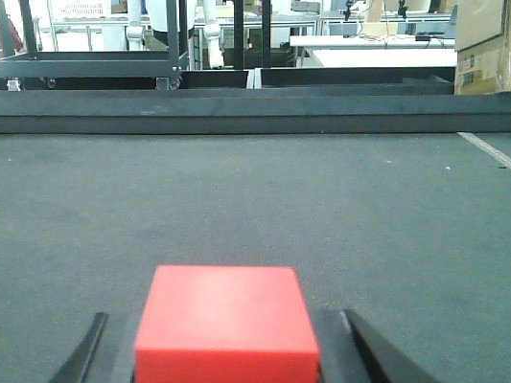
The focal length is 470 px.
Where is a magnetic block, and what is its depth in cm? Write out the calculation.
Position in the image: (224, 355)
Edges: (135, 362), (318, 362)
Size in the image = 318 - 135 = 183 px
Real size ≈ 3.3 cm
Depth = focal length × real size / size in the image = 470 × 3.3 / 183 = 8.5 cm
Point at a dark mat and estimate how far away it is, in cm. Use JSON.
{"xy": [219, 211], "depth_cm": 68.8}
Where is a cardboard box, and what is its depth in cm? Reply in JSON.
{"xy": [486, 42], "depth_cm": 98.6}
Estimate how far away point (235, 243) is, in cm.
60.1
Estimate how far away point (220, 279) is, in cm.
10.5
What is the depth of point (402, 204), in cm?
69.3
